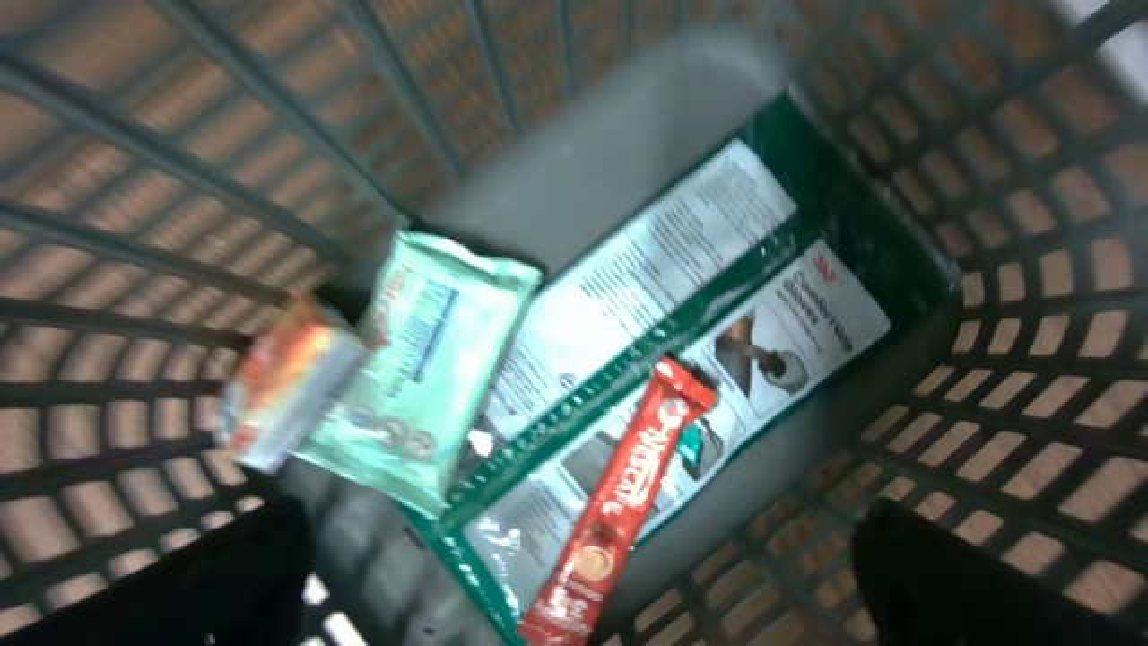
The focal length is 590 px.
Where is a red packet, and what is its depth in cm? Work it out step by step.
Location: (560, 619)
Edges: (592, 496), (643, 523)
Size in pixels = sqrt((643 - 592)^2 + (523 - 496)^2) = 58 px
Real size ≈ 2.8 cm
Distance from the camera = focal length * real size / size in pixels = 590 * 2.8 / 58 = 28.5 cm
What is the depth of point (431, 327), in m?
0.28
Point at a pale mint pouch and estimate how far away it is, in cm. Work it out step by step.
Location: (452, 295)
Edges: (368, 484), (474, 254)
Size in pixels = sqrt((474 - 368)^2 + (484 - 254)^2) = 253 px
Real size ≈ 12.5 cm
Distance from the camera = focal length * real size / size in pixels = 590 * 12.5 / 253 = 29.2 cm
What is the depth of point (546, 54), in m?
0.26
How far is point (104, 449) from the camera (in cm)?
22.8
